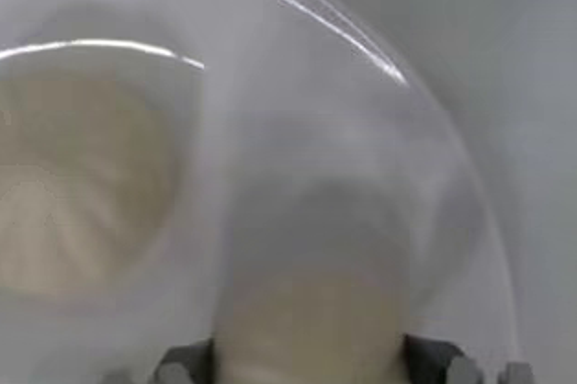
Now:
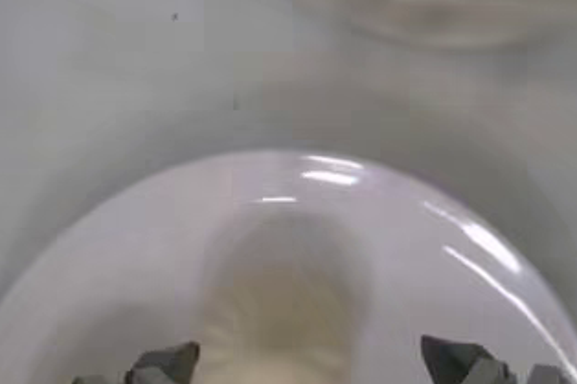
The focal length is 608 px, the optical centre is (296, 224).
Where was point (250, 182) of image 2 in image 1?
out of view
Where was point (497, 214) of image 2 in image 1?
[377, 18]
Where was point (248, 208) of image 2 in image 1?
out of view
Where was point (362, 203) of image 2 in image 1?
out of view
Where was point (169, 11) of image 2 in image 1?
out of view
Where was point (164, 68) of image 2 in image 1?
out of view
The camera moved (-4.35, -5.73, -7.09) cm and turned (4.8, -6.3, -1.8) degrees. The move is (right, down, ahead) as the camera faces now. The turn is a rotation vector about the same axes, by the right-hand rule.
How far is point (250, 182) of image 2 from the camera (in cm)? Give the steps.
In image 1: out of view, so can't triangulate
Estimated depth ≈ 29.7 cm
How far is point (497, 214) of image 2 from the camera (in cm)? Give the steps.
In image 1: (377, 18)
Lens distortion: small
Corrected for the turn = (377, 18) rotated by (-4.8, 6.3, 1.8) degrees = (449, 73)
Disparity in y = 73 - 214 = -141 px
Pixels from centre = 73 - 224 = -151 px
Depth = (focal length × move down - pixels from centre × move ahead) / disparity = (608 × (-5.73) - (-151) × (-7.09)) / (-141) = (-3483.84 - 1070.59) / (-141) = -4554.43 / (-141) = 32.3 cm
